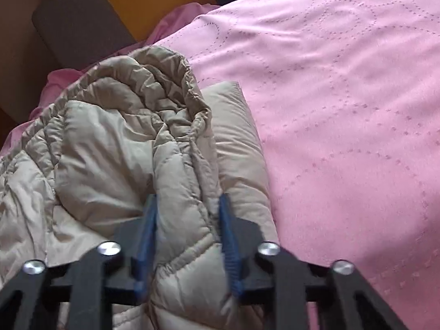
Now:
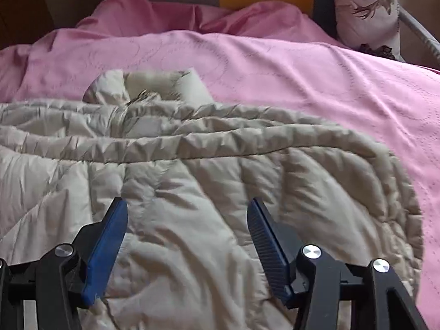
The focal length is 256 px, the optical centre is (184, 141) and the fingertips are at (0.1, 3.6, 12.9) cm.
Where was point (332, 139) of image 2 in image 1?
[89, 79]
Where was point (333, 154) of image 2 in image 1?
[89, 88]
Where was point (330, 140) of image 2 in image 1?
[88, 80]
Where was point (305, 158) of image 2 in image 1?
[72, 102]
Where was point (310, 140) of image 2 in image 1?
[77, 90]
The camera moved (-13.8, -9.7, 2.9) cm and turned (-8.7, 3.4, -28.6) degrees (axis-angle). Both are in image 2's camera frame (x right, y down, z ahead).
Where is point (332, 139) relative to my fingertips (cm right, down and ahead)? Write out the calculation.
Match in image 1: (89, 79)
Lens distortion: too large to triangulate
Depth ≈ 14.3 cm
Right of the camera ≈ 9.4 cm
Down from the camera ≈ -0.1 cm
Offset = (right, down, depth) - fingertips = (9.4, -0.1, 14.3) - (0.1, 3.6, 12.9) = (9.3, -3.7, 1.4) cm
Between the fingers? no
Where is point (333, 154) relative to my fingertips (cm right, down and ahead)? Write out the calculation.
Match in image 1: (89, 88)
Lens distortion: too large to triangulate
Depth ≈ 13.9 cm
Right of the camera ≈ 9.2 cm
Down from the camera ≈ 0.8 cm
Offset = (right, down, depth) - fingertips = (9.2, 0.8, 13.9) - (0.1, 3.6, 12.9) = (9.1, -2.8, 1.0) cm
Between the fingers? no
